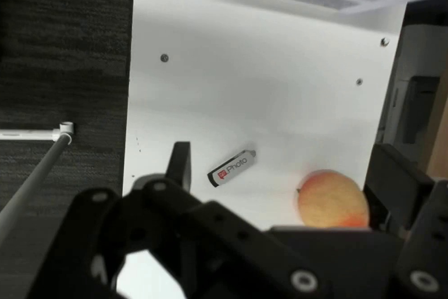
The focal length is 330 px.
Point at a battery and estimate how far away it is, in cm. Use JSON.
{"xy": [243, 160], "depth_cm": 36.6}
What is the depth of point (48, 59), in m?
1.020
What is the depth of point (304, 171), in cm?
39.3
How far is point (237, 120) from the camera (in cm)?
36.1
